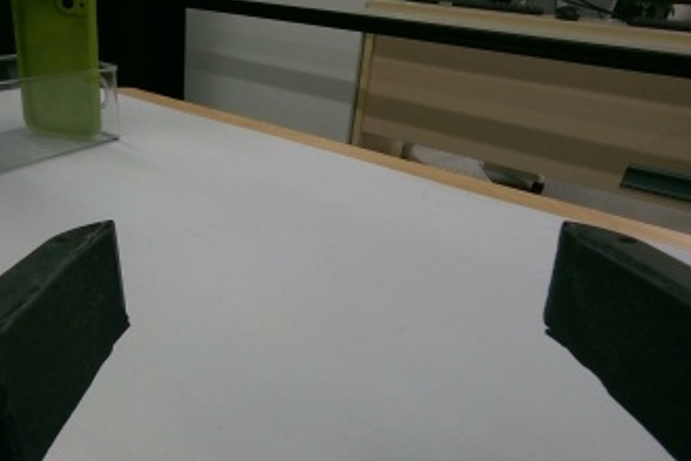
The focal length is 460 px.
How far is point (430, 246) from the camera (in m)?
0.327
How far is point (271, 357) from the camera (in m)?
0.221
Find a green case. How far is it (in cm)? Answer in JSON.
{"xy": [53, 7], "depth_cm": 41.5}
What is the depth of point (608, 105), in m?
1.188
